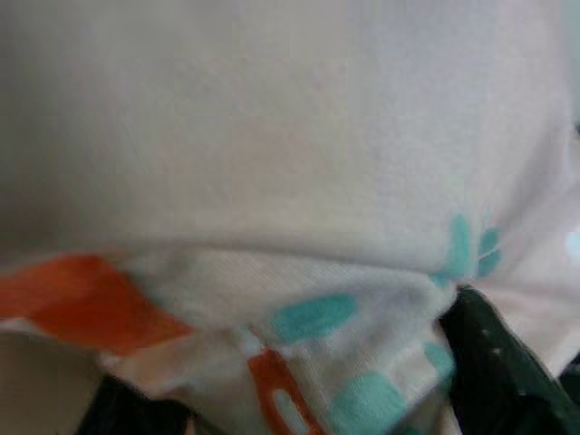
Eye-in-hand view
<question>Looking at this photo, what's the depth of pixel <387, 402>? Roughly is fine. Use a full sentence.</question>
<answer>The range from the camera to pixel <387, 402> is 6 cm.</answer>
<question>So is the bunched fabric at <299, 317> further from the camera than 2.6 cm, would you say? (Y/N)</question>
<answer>Y</answer>
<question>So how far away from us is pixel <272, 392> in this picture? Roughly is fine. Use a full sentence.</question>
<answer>Looking through the camera, pixel <272, 392> is about 6 cm away.</answer>
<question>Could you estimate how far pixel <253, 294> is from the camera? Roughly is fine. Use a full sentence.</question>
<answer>From the look of it, pixel <253, 294> is 6 cm from the camera.</answer>
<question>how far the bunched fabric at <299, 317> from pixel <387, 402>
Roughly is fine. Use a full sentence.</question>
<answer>A string stretched from the bunched fabric at <299, 317> to pixel <387, 402> would measure 2 cm.</answer>
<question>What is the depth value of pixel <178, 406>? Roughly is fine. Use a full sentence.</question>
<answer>Along the camera's viewing axis, pixel <178, 406> is 7 cm out.</answer>
